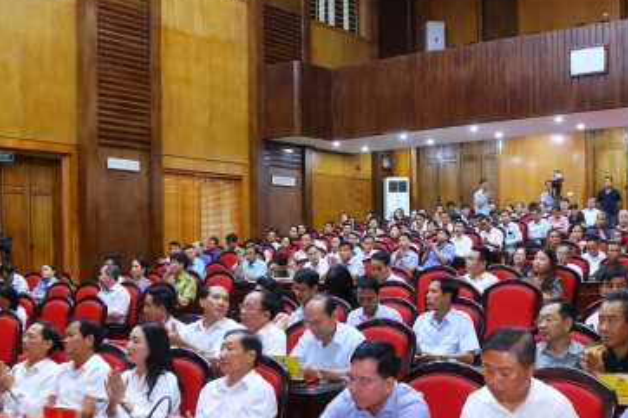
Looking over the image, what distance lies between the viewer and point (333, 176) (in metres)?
15.6

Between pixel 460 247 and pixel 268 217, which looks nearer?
pixel 460 247

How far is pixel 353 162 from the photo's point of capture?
639 inches

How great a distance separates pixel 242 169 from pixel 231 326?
882 centimetres

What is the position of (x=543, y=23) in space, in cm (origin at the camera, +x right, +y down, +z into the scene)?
(437, -350, 1666)

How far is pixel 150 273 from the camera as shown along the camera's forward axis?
34.2 feet

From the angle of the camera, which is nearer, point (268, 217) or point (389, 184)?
point (268, 217)

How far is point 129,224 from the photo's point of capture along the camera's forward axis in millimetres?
11703

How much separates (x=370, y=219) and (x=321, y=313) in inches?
361

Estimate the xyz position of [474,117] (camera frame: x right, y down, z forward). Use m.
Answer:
(2.41, -1.36, 13.03)

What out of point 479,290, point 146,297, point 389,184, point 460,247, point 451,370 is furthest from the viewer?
point 389,184

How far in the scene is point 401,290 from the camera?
19.8ft

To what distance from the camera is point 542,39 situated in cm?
1255

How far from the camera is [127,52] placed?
1183 cm

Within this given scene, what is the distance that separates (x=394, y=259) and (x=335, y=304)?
4643 mm

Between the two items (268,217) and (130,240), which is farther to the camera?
(268,217)

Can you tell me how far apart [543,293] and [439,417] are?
8.87ft

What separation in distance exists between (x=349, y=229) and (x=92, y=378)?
30.6 ft

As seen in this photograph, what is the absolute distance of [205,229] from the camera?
43.2 ft

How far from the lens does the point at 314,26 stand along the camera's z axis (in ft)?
49.0

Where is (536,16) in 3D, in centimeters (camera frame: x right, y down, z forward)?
(426, -365, 1675)

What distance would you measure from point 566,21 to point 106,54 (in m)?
9.03

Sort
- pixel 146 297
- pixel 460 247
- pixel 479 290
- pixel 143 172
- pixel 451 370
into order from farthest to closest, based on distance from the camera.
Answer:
pixel 143 172
pixel 460 247
pixel 479 290
pixel 146 297
pixel 451 370
